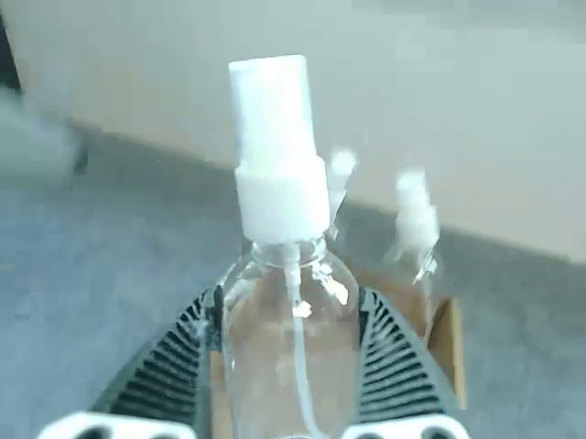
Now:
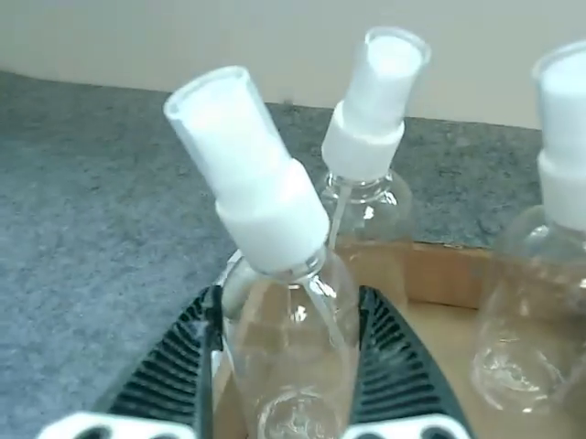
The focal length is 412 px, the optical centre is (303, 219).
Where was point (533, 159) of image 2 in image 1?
hidden
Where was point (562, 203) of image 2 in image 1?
[403, 235]
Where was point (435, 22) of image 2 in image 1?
[379, 144]
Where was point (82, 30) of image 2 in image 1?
[128, 98]
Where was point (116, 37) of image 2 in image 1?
[154, 109]
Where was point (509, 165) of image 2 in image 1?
hidden
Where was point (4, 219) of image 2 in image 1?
[52, 222]
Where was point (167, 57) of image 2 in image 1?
[190, 130]
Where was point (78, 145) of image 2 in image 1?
[111, 180]
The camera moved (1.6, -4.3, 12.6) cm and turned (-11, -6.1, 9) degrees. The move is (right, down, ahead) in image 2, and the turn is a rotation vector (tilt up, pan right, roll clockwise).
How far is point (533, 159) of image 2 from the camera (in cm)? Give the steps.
Match in image 1: hidden, so can't triangulate
Estimated depth: about 28.8 cm
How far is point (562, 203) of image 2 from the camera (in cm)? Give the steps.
Match in image 1: (403, 235)
Lens distortion: small
Without the rotation = (403, 235) rotated by (11, 6.1, -9) degrees = (448, 135)
Disparity in x = 448 - 562 = -114 px
Pixels from centre = 448 - 303 = 145 px
Depth = (focal length * move right - pixels from centre * move ahead) / disparity = (412 * 1.6 - 145 * 12.6) / (-114) = (659.2 - 1827) / (-114) = -1167.8 / (-114) = 10.2 cm
